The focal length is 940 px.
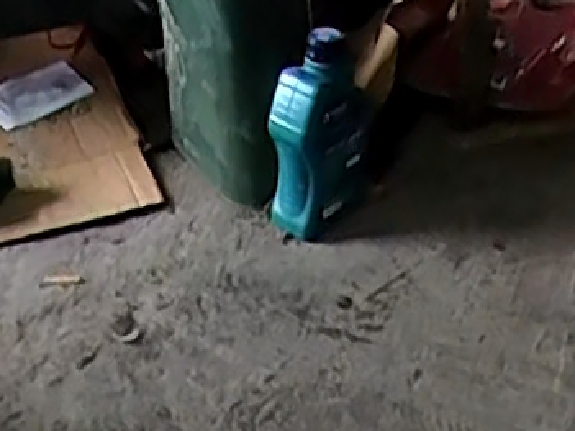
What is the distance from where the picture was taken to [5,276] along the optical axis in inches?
39.91

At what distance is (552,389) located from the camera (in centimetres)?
84.9

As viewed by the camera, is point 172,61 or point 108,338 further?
point 172,61

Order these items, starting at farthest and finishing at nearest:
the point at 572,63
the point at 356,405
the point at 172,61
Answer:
1. the point at 572,63
2. the point at 172,61
3. the point at 356,405

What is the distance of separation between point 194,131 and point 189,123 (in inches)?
0.45

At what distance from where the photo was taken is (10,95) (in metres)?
1.311

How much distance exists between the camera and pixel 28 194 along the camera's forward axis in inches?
43.75

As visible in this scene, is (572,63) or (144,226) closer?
(144,226)

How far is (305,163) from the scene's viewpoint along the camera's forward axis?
1.008 meters

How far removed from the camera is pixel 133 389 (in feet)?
2.870

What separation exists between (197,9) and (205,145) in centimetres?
19.2

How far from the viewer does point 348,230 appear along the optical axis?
3.552ft

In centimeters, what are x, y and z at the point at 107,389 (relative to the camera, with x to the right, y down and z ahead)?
(-16.9, 16.3, 87.3)

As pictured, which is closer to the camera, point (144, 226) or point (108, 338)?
point (108, 338)

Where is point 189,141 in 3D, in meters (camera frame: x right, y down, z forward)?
(-0.125, -0.094, 1.199)

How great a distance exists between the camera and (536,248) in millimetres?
1035

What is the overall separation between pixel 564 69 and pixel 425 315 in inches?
19.14

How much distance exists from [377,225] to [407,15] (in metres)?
0.330

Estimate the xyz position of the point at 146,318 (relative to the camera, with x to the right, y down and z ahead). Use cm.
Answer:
(-14.4, 10.6, 95.5)

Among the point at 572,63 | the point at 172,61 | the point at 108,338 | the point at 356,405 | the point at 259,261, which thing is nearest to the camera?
the point at 356,405

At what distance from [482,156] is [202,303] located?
43.8 centimetres

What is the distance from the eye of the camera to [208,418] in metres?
0.835

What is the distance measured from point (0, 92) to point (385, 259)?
2.034 feet
